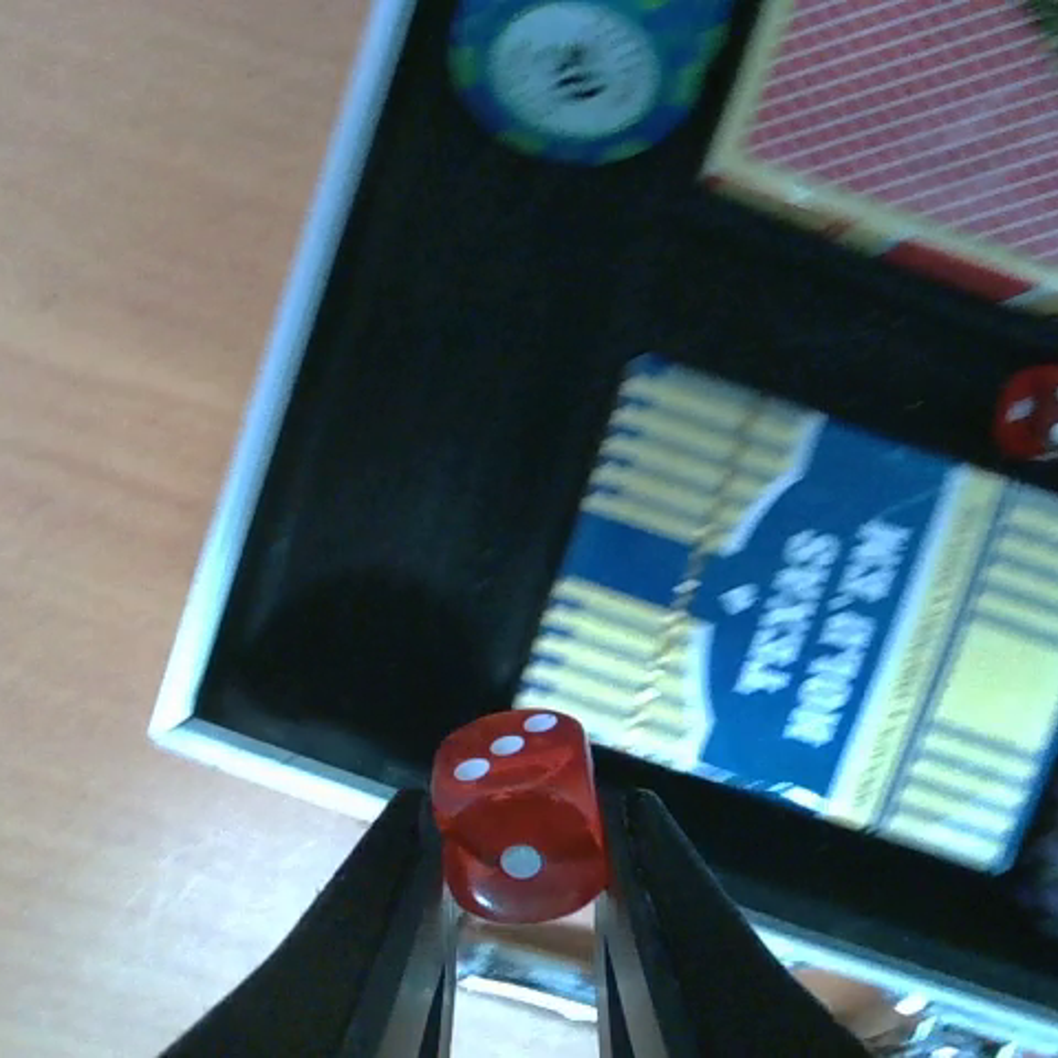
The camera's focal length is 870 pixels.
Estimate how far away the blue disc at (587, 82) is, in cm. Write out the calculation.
True span ≈ 4.2 cm
Endpoints: (452, 82), (702, 82)
Span in the image = 702 − 452 = 250 px
Depth = focal length × true span ÷ span in the image = 870 × 4.2 ÷ 250 = 14.6 cm
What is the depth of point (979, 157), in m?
0.140
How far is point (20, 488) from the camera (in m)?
0.172
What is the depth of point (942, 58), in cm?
13.9
